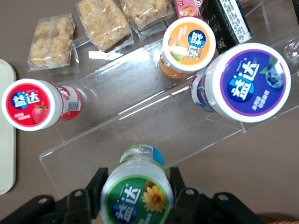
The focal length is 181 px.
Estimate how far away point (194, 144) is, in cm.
21.3
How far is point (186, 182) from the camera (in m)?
0.362
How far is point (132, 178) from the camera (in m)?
0.127
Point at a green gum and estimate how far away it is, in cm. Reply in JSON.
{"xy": [135, 196], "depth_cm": 12.7}
